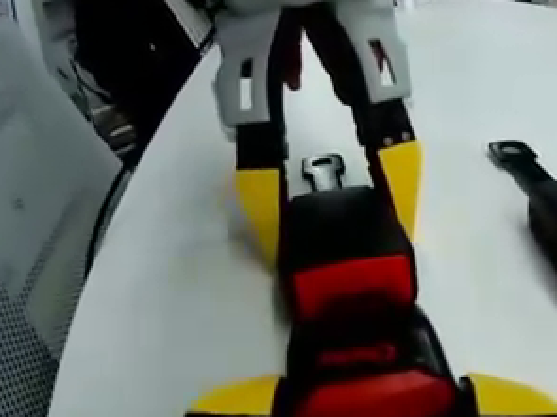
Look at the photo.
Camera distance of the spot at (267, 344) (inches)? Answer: 6.1in
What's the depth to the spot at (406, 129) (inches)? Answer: 7.0in
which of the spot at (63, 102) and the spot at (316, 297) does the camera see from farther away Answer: The spot at (63, 102)
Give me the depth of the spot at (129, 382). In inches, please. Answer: 5.9in
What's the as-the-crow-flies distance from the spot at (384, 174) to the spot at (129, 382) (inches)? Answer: 5.8in
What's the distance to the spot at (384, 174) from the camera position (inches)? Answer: 7.0in
